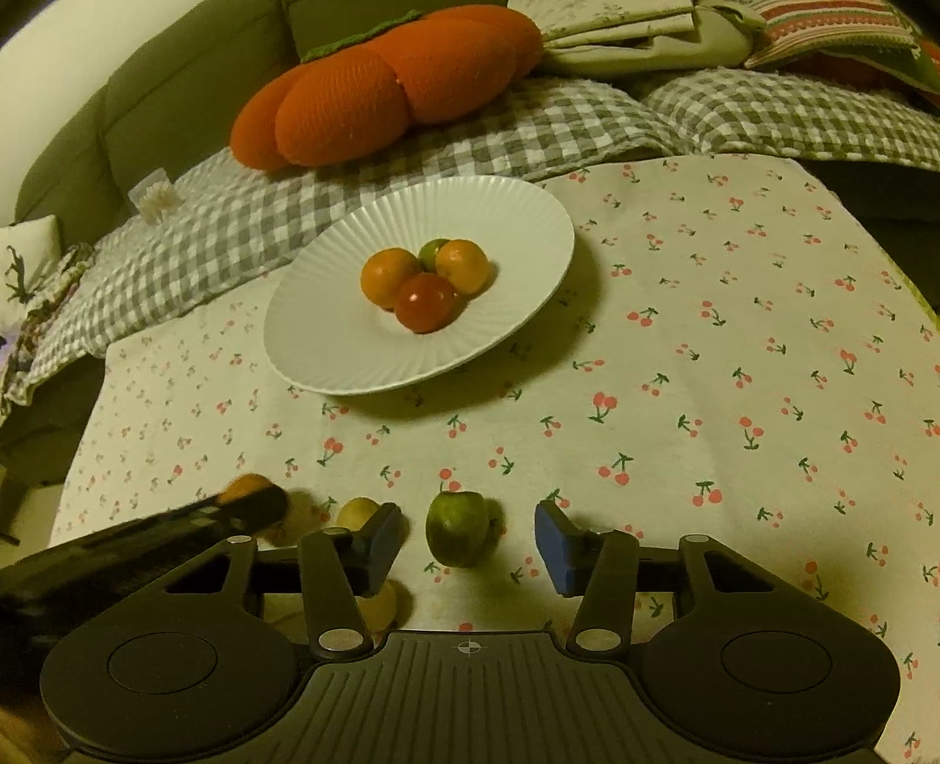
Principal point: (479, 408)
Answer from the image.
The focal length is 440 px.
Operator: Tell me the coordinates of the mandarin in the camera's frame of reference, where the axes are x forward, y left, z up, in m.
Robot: (0.185, 0.106, -0.037)
